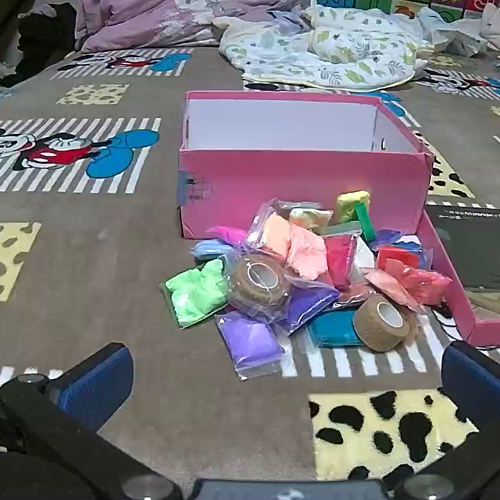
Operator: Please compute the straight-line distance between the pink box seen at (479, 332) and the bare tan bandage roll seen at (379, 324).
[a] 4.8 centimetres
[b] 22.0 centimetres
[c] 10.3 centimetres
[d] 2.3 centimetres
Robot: [c]
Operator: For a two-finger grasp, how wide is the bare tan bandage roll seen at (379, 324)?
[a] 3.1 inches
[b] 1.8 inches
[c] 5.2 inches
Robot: [b]
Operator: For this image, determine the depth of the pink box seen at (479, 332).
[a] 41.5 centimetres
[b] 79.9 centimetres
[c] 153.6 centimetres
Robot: [a]
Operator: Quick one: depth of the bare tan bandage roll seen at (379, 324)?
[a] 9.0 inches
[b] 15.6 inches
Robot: [b]
